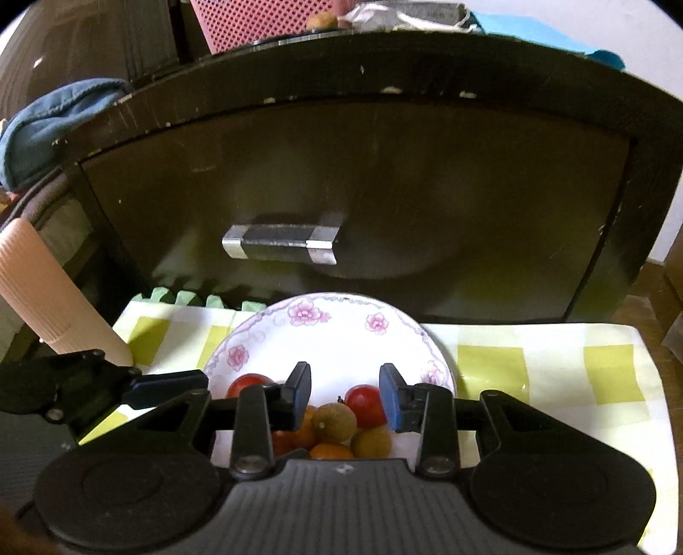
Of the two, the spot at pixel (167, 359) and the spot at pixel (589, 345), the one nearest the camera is the spot at pixel (589, 345).
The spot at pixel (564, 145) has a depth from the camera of 12.8 cm.
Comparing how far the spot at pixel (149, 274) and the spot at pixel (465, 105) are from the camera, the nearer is the spot at pixel (465, 105).
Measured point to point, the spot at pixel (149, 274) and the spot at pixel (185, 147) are 20.7 cm apart.
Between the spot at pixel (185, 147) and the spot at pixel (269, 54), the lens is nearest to the spot at pixel (269, 54).
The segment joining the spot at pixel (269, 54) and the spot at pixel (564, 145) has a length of 16.9 cm.
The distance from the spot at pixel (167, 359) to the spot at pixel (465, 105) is 32.2 cm.
